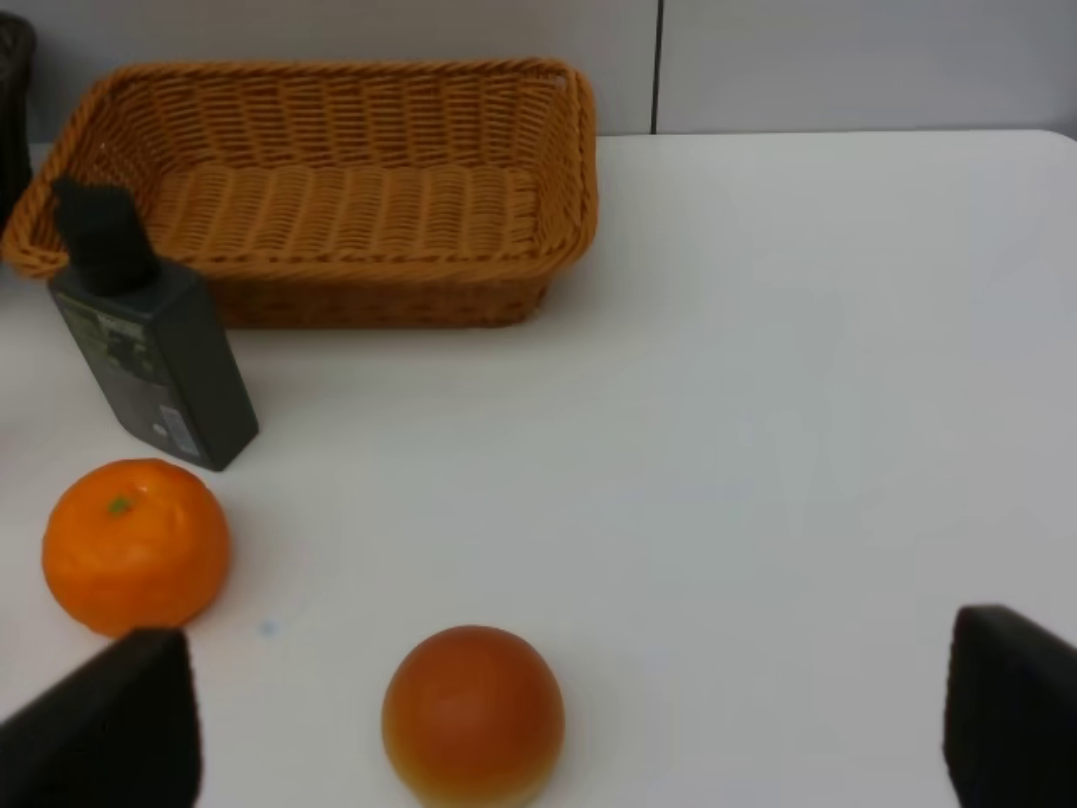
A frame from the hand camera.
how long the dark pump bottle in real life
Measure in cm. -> It measures roughly 14.8 centimetres.
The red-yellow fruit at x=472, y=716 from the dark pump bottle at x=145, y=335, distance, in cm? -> approx 20.8 centimetres
